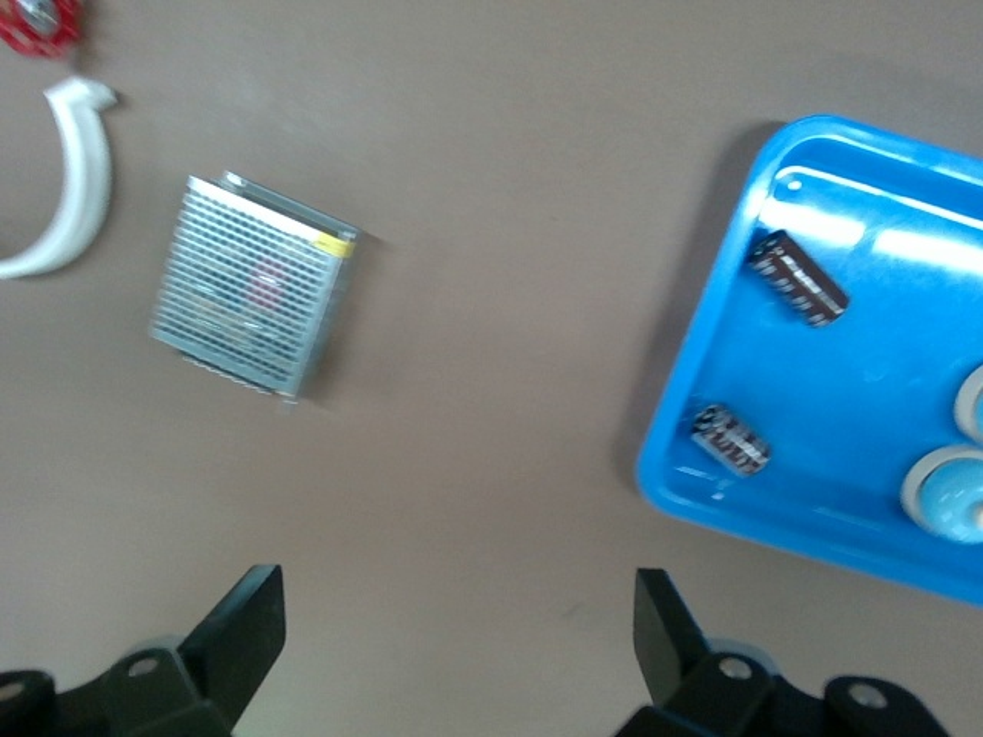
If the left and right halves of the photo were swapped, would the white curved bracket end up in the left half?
no
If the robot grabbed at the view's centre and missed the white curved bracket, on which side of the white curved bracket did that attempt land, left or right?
right
